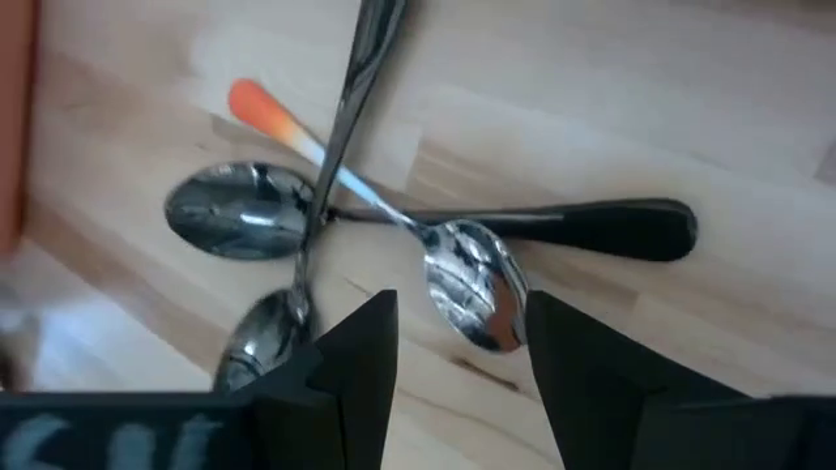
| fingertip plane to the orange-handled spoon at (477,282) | 3 centimeters. |
